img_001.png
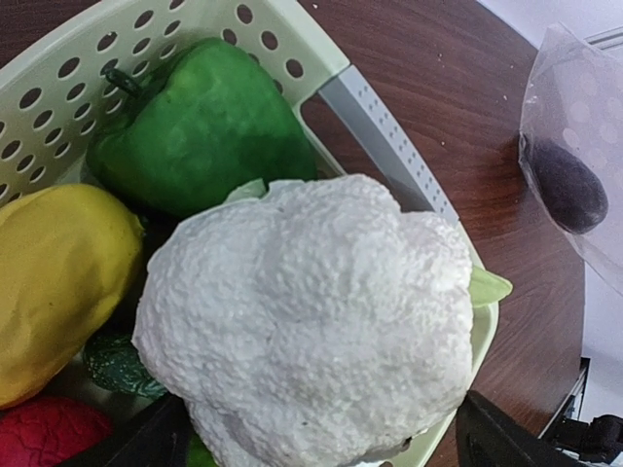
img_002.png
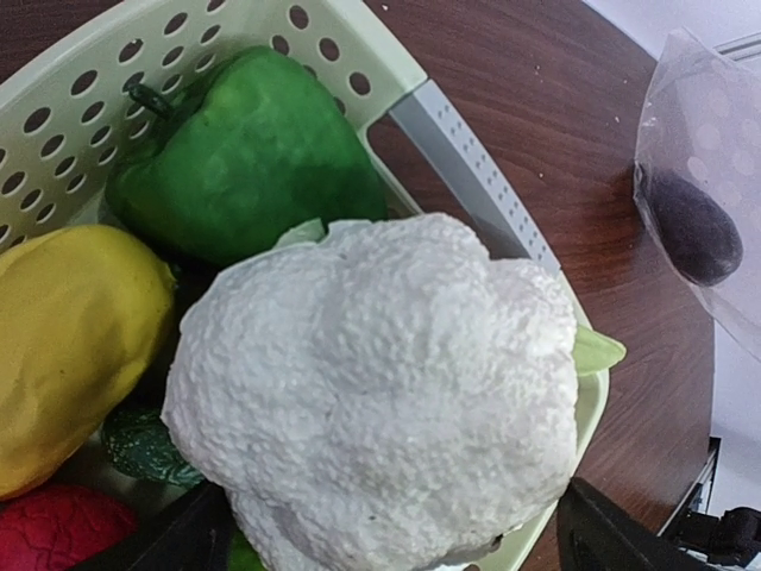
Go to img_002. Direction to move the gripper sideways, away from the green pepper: right.
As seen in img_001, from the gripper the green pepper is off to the left.
